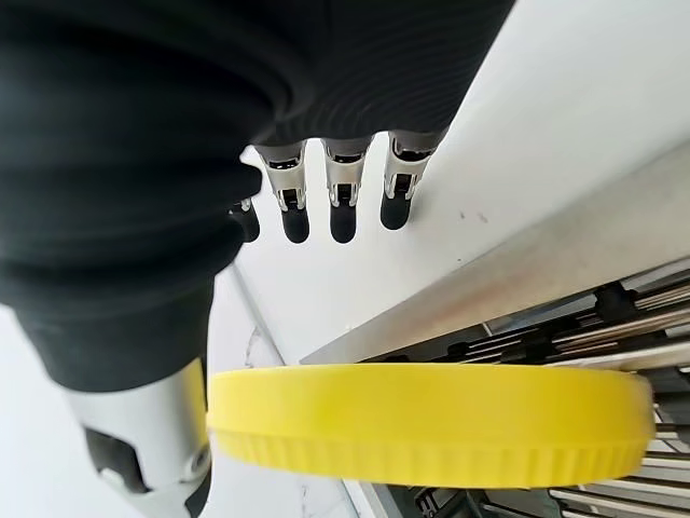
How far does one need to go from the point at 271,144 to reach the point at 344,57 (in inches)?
1.47

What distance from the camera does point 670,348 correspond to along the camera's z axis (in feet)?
0.323

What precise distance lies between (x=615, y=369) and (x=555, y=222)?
0.185ft

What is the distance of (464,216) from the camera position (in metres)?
0.151

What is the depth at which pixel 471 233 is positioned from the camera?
150 mm

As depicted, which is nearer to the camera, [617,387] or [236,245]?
[236,245]

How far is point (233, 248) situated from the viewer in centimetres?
6.7

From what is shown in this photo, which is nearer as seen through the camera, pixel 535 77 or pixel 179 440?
pixel 179 440

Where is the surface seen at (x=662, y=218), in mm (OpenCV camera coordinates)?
(93, -16, 94)

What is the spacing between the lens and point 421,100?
8.2cm

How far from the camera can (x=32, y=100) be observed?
0.039 metres

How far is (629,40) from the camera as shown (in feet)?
0.273

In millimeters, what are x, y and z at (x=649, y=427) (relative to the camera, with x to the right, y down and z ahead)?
(115, 54, 120)

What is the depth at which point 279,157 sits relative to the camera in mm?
132

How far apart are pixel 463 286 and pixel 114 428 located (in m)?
0.145

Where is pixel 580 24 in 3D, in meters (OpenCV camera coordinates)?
(0.068, -0.068, 0.091)

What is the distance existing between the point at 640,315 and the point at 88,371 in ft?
0.685

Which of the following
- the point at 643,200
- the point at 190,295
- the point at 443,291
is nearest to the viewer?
the point at 190,295

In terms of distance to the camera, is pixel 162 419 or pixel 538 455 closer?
pixel 162 419

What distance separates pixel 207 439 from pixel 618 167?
136 millimetres

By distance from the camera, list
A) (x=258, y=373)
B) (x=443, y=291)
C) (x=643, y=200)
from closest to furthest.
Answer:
(x=643, y=200), (x=258, y=373), (x=443, y=291)

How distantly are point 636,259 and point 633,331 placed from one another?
0.077 metres

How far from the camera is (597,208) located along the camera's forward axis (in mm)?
107
